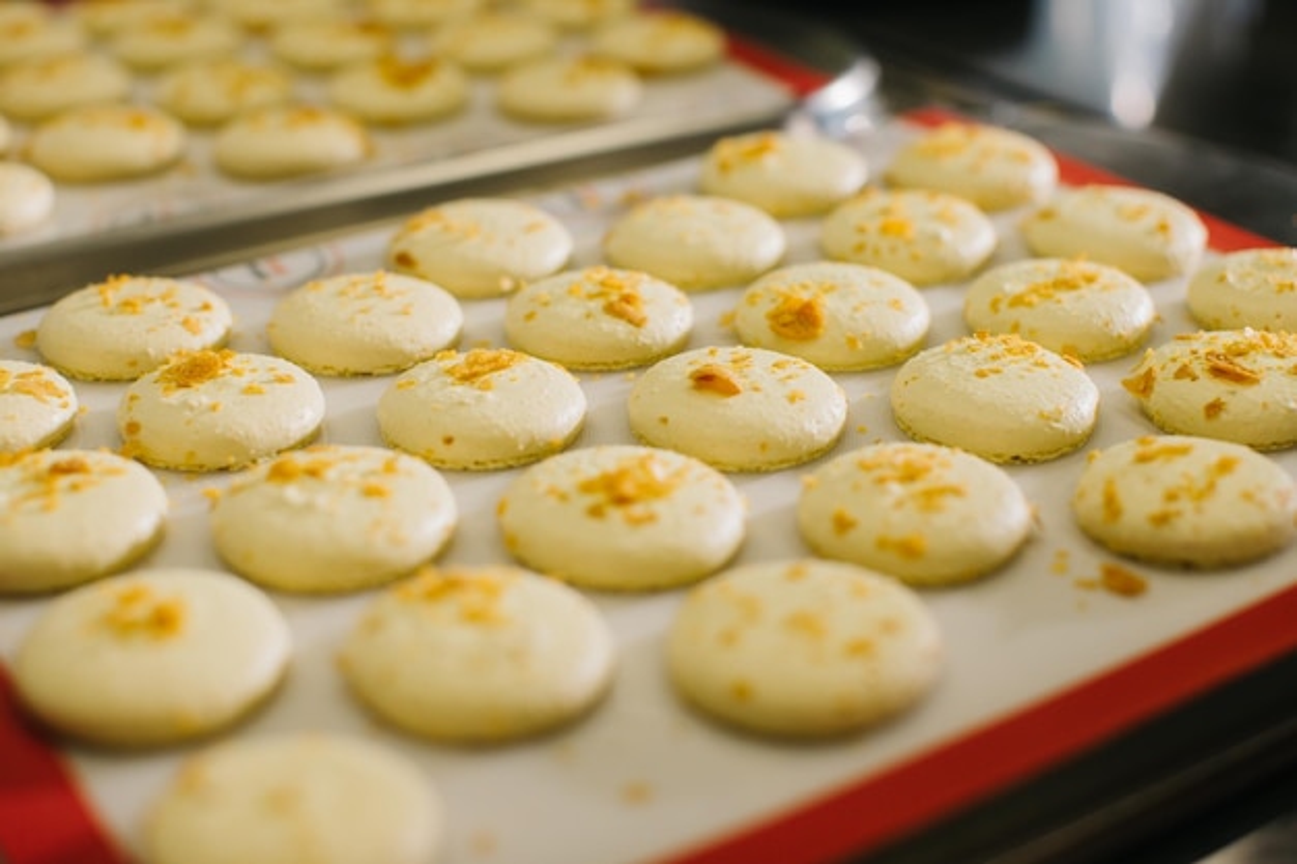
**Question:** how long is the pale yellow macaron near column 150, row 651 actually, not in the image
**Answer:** It's 4.5 cm long.

